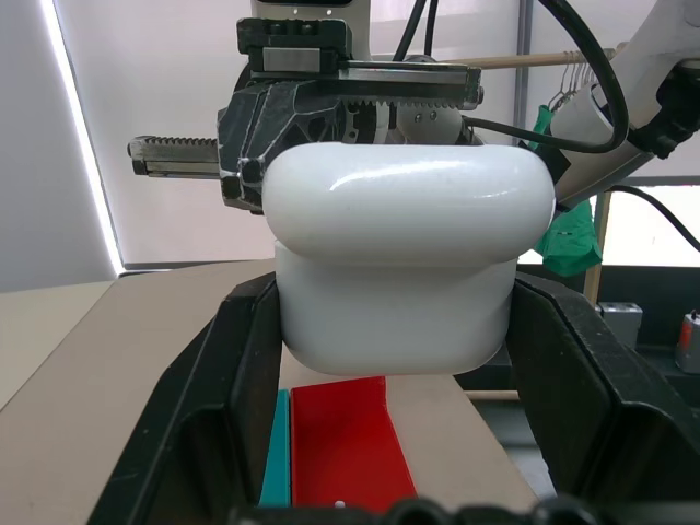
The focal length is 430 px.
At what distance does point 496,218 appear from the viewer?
0.071m

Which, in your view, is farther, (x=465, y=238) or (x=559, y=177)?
(x=559, y=177)

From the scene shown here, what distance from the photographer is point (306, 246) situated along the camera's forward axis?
76mm

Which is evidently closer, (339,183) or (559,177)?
(339,183)

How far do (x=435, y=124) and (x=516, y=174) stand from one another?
8.70 inches

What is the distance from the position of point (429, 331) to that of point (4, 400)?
471 mm

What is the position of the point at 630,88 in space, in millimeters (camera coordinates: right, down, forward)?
(170, -107, 256)

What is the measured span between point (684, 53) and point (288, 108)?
0.247 m

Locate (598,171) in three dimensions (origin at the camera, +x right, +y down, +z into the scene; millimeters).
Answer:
(174, -65, 298)

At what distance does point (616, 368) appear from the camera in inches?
2.44

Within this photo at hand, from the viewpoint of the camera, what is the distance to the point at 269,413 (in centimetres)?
8.1

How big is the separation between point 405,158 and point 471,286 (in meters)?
0.030

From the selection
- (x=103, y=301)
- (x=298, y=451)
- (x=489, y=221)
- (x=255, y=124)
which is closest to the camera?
(x=489, y=221)

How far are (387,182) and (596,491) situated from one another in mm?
59

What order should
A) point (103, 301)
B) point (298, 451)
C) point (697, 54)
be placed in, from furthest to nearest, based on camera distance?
1. point (103, 301)
2. point (298, 451)
3. point (697, 54)

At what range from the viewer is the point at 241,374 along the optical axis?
0.212ft

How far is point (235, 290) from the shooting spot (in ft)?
0.292

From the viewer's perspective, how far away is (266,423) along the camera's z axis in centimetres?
7.7

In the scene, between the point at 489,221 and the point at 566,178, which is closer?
the point at 489,221

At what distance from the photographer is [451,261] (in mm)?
78

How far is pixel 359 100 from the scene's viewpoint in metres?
0.136

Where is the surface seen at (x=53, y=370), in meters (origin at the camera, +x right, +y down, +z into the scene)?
(-0.308, 0.110, 0.441)

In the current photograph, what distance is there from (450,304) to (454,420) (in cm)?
24.9
